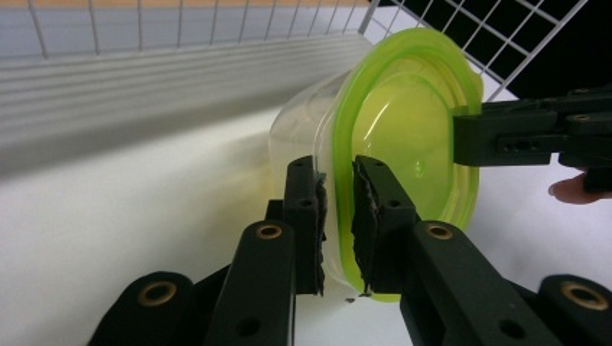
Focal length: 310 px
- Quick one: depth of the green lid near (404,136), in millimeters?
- 148 millimetres
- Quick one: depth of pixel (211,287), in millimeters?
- 67 millimetres
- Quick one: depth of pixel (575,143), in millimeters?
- 132 millimetres
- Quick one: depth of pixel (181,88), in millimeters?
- 197 millimetres
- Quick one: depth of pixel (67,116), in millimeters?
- 158 millimetres
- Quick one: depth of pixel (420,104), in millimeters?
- 149 millimetres
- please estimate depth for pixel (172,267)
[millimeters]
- 131 millimetres
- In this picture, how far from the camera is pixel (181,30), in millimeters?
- 215 millimetres
